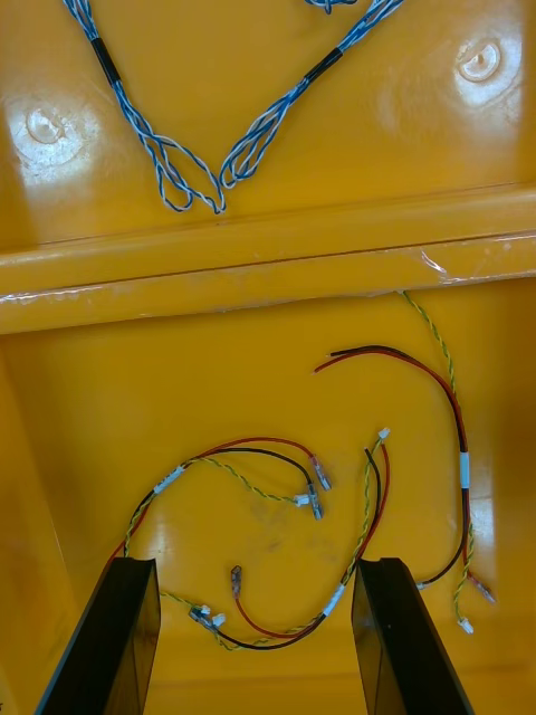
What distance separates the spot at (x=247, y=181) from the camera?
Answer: Around 0.217 m.
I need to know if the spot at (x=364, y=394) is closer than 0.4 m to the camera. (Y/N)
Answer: Y.
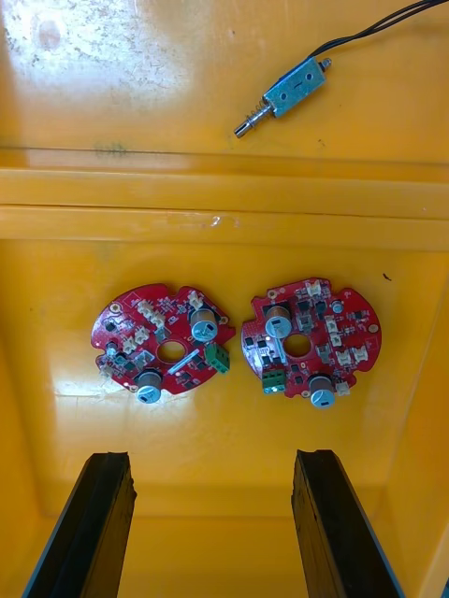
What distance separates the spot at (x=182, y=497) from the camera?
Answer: Around 0.321 m.
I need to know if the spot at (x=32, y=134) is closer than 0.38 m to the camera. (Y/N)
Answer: Y.
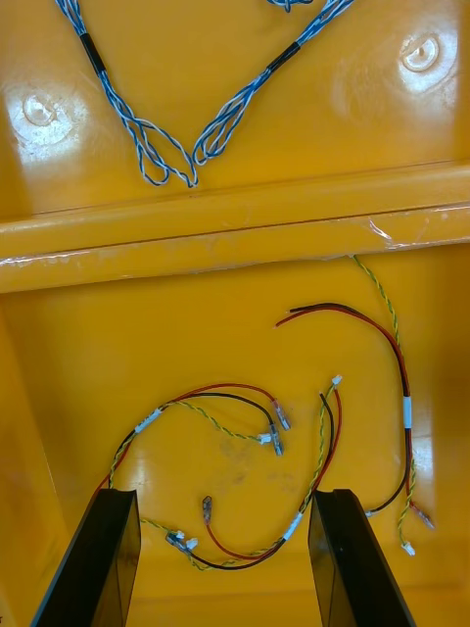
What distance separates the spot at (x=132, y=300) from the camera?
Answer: Around 0.240 m.
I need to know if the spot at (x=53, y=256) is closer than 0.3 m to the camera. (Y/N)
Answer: Y.
